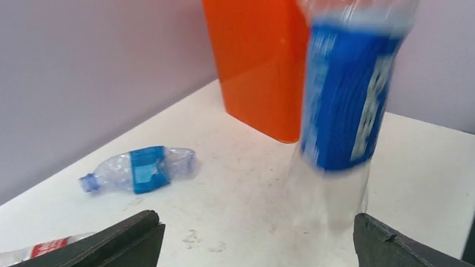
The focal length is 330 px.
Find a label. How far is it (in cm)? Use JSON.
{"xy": [352, 54], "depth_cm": 14.3}
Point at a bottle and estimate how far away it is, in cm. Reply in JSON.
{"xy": [142, 169], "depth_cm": 59.7}
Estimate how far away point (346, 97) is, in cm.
15.5
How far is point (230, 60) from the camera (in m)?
0.66
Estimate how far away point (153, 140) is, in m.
0.72
